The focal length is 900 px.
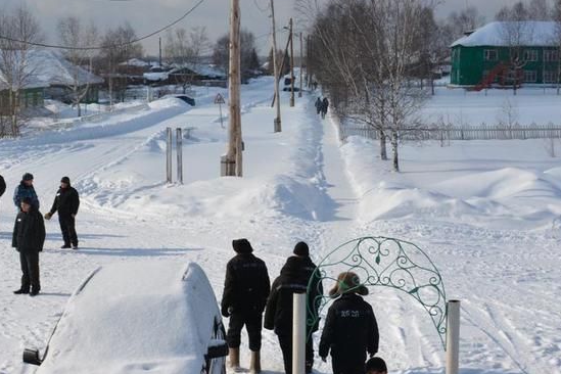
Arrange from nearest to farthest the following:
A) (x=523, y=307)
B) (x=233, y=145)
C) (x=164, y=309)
(x=164, y=309), (x=523, y=307), (x=233, y=145)

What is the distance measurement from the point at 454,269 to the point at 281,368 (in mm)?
6328

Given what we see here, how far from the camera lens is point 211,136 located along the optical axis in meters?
49.3

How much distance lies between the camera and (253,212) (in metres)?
22.1

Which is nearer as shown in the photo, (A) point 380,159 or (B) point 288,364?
(B) point 288,364

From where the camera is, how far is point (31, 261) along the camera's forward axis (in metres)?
14.4

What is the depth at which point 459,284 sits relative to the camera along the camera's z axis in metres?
15.0

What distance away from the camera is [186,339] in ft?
26.9

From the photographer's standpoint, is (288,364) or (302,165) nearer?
(288,364)

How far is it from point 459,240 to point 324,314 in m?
6.11

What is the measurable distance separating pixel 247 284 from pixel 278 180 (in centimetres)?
1381

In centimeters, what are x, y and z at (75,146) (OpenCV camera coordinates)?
(-961, -189, 4205)

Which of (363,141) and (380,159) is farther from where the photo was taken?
(363,141)

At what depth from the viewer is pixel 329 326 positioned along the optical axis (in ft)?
28.3

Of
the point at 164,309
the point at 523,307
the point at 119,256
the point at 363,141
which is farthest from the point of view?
the point at 363,141

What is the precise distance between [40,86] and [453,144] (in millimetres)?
40367

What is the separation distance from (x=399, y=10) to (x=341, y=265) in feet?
54.7

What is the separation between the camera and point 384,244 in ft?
59.8

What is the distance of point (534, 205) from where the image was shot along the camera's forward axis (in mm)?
21222

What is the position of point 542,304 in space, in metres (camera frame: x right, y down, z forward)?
(3.93, 1.76, 13.69)

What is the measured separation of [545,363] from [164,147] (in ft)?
103

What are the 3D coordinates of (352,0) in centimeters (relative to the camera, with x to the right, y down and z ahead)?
(274, -715, 3469)

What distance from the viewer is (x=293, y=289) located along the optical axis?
9555 millimetres
